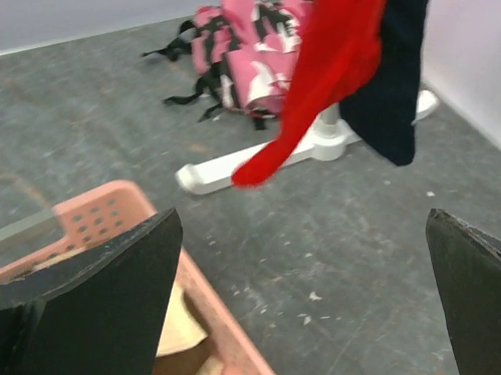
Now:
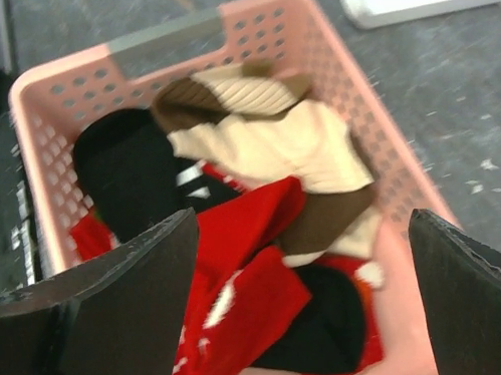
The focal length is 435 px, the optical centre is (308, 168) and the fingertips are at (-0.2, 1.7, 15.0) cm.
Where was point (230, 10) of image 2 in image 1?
[65, 208]
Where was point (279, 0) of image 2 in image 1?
[110, 193]
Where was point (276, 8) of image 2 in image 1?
[109, 200]
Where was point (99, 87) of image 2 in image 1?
out of view
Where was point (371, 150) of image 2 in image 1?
[202, 308]
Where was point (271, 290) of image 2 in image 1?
out of view
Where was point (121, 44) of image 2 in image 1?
out of view
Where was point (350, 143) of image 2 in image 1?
[185, 304]
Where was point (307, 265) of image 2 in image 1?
out of view
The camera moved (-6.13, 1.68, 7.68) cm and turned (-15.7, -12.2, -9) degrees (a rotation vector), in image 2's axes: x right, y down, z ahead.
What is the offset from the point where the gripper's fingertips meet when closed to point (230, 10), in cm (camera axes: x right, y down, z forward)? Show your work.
In image 1: (65, 208)
Lens distortion: small
With the camera's turn undone = (65, 208) rotated by (15.7, 12.2, 9) degrees = (177, 60)
Parallax in x = 177 - 230 = -53 px
Pixels from centre = 177 - 308 = -131 px
Depth = (focal length * move right - pixels from centre * move ahead) / parallax = (435 * (-6.13) - (-131) * 7.68) / (-53) = (-2666.55 - (-1006.08)) / (-53) = -1660.47 / (-53) = 31.3 cm
Right of the camera = (x - centre x) * depth / focal length = (230 - 308) * 31.3 / 435 = -5.6 cm
Down from the camera = (y - centre y) * depth / focal length = (10 - 168) * 31.3 / 435 = -11.4 cm
From the fingertips = (right, down, depth) - fingertips = (-5.6, -11.4, 31.3) - (-0.2, 1.7, 15.0) = (-5.4, -13.1, 16.3) cm
Is that point where the fingertips would close? no
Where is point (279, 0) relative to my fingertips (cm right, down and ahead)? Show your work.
In image 1: (110, 193)
Lens distortion: small
With the camera's turn undone = (110, 193) rotated by (15.7, 12.2, 9) degrees = (217, 51)
Parallax in x = 217 - 279 = -62 px
Pixels from centre = 217 - 308 = -91 px
Depth = (focal length * move right - pixels from centre * move ahead) / parallax = (435 * (-6.13) - (-91) * 7.68) / (-62) = (-2666.55 - (-698.88)) / (-62) = -1967.67 / (-62) = 31.7 cm
Right of the camera = (x - centre x) * depth / focal length = (279 - 308) * 31.7 / 435 = -2.1 cm
Down from the camera = (y - centre y) * depth / focal length = (0 - 168) * 31.7 / 435 = -12.2 cm
From the fingertips = (right, down, depth) - fingertips = (-2.1, -12.2, 31.7) - (-0.2, 1.7, 15.0) = (-1.9, -13.9, 16.7) cm
Is that point where the fingertips would close? no
